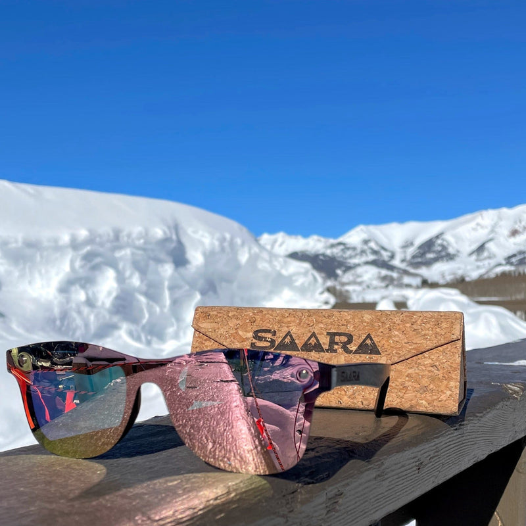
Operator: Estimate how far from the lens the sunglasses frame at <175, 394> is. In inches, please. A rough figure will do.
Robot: Around 16 inches.
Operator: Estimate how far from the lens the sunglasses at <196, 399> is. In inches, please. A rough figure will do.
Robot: Around 16 inches.
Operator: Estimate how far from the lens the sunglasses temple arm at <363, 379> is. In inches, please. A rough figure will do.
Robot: Around 16 inches.
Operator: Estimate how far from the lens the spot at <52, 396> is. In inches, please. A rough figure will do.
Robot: Around 17 inches.
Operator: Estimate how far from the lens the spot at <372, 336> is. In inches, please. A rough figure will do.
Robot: Around 20 inches.
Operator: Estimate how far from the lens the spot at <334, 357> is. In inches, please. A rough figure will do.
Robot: Around 21 inches.
